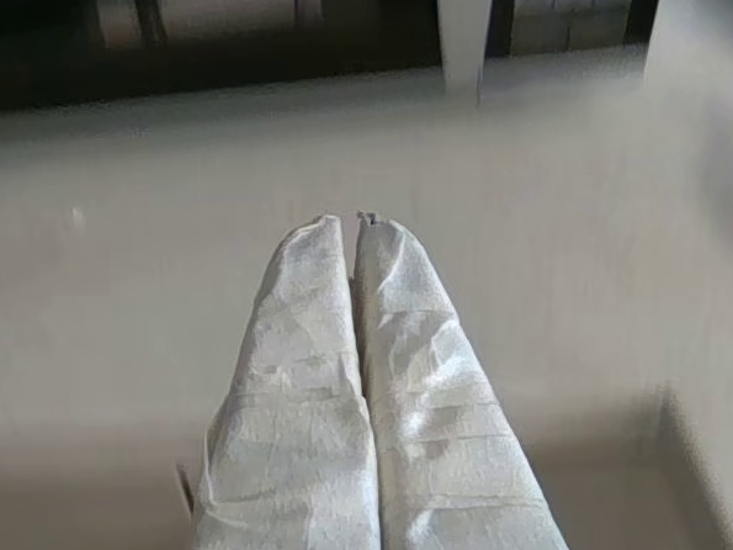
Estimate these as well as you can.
Estimate how far from the lens the point at (117, 170) is. Reply in plain English.

The camera is separated from the point at (117, 170) by 46.9 cm.

The point at (518, 122) — depth? Reply in plain English.

The point at (518, 122) has a depth from the camera of 47.2 cm.

Please compute the straight-line distance between the point at (440, 3) and the point at (117, 170). Reply in plain English.

The distance separating the point at (440, 3) and the point at (117, 170) is roughly 21.1 cm.

Which of the point at (696, 318) and the point at (314, 51) is at the greater distance from the camera? Reply in plain English.

From the camera's viewpoint, the farther of the point at (696, 318) and the point at (314, 51) is the point at (314, 51).

For this image, determine the depth of the point at (440, 3). Reply in plain English.

The z-distance from the camera to the point at (440, 3) is 45.4 cm.

